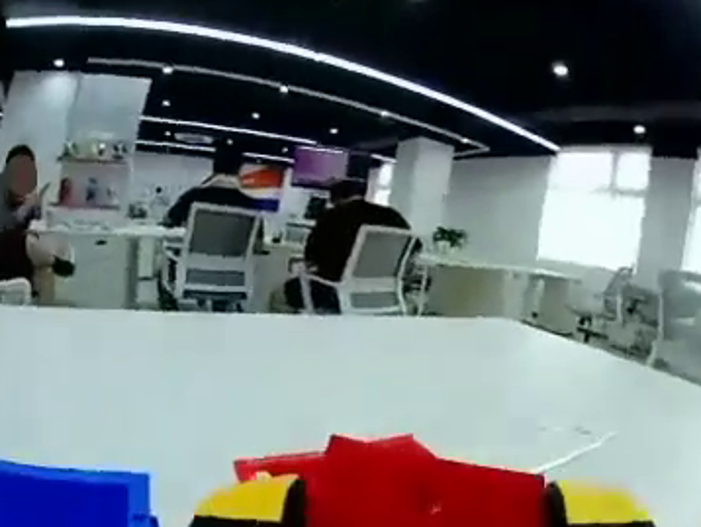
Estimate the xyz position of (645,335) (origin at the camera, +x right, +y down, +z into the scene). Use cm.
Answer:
(277.7, 65.4, 315.2)

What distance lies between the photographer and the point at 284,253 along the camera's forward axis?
292.9cm

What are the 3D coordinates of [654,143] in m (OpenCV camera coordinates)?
(3.592, -1.557, 3.853)

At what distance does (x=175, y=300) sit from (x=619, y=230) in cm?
465.7

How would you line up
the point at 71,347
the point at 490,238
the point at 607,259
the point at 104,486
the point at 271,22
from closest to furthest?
the point at 104,486, the point at 71,347, the point at 271,22, the point at 607,259, the point at 490,238

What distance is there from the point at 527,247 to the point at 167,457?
17.417 ft

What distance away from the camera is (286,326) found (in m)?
0.755

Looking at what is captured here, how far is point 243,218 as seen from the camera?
2355 mm

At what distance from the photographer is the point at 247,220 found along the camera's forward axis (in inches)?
93.39

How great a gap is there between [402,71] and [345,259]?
8.627ft

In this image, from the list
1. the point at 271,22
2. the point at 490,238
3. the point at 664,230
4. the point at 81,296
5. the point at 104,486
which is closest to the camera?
the point at 104,486

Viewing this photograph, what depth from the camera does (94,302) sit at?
251.3 cm

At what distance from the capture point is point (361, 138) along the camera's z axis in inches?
227.40

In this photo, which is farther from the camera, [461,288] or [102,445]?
[461,288]

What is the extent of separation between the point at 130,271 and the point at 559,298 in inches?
163.71

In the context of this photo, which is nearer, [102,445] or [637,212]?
[102,445]

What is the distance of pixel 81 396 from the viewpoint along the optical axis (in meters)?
0.359

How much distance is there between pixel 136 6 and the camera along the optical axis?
268.0 cm

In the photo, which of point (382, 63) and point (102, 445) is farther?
point (382, 63)

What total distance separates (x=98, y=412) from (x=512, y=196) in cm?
560.5

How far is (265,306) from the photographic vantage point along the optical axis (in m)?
2.760

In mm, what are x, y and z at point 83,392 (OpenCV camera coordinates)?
(-298, 130, 367)

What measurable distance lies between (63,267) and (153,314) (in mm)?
2176
